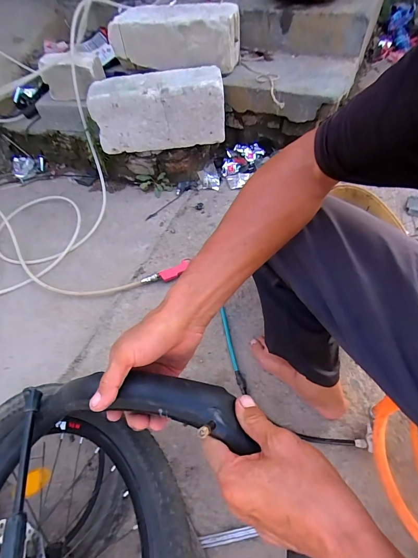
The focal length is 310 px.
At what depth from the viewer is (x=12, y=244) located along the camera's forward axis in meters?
1.042

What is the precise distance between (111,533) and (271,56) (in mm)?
1457

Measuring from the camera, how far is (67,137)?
1.175 meters

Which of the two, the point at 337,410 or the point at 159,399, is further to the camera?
the point at 337,410

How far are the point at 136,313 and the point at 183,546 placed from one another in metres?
0.582

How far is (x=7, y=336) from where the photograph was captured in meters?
0.880

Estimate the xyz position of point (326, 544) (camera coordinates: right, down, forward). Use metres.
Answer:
(0.077, 0.173, 0.202)

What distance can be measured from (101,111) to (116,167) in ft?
0.722

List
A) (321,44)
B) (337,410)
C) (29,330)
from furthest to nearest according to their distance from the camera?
(321,44) → (29,330) → (337,410)

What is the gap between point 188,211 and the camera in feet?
3.502

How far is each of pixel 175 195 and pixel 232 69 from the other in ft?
1.598

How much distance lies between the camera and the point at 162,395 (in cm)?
30.7

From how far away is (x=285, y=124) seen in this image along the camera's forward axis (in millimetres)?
1082

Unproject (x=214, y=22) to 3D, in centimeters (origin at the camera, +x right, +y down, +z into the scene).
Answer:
(1.7, -81.4, 98.0)

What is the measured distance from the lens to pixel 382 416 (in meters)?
0.587

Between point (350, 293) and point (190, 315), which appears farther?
point (350, 293)

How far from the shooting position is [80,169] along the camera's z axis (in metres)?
1.252

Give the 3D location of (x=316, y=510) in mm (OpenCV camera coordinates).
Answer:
(74, 159, 212)

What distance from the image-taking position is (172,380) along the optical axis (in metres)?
0.319

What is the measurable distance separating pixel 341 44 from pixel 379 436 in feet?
3.907

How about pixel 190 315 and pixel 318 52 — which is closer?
pixel 190 315

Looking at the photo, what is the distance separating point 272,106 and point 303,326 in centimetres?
85.5

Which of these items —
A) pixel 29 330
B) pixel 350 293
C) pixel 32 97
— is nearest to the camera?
pixel 350 293
